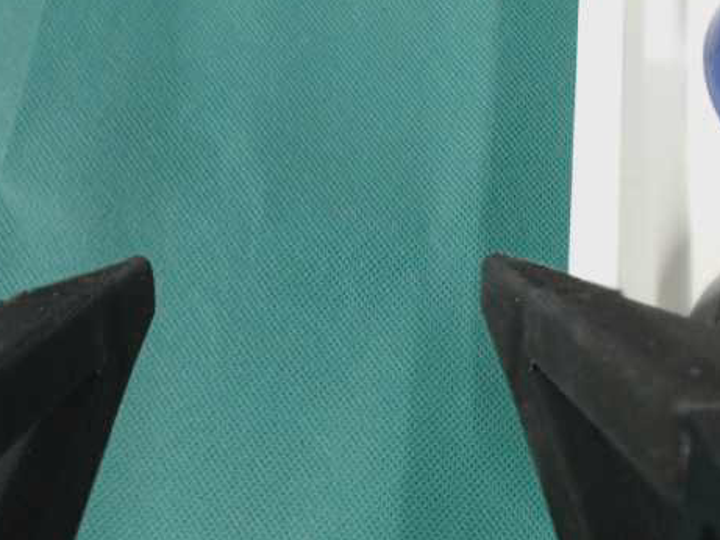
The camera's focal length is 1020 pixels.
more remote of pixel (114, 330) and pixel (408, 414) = pixel (408, 414)
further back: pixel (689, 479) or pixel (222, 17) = pixel (222, 17)
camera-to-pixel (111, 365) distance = 13.8 centimeters
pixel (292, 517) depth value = 23.3 centimeters
